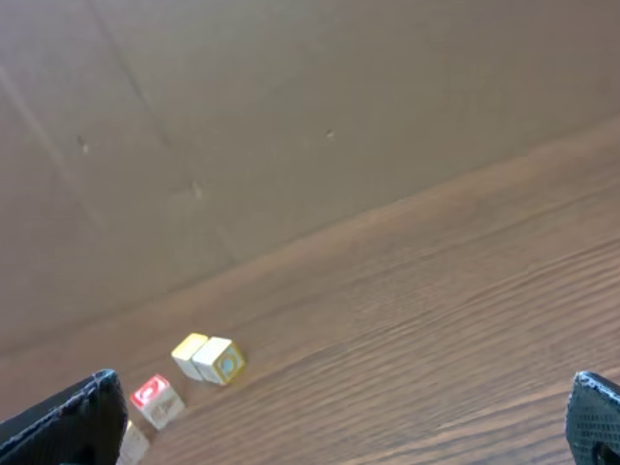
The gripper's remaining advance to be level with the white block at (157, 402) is 22.6 cm.
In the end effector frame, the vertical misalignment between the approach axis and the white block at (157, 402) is 23.2 cm down.
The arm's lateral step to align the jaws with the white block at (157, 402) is 16.4 cm to the left.
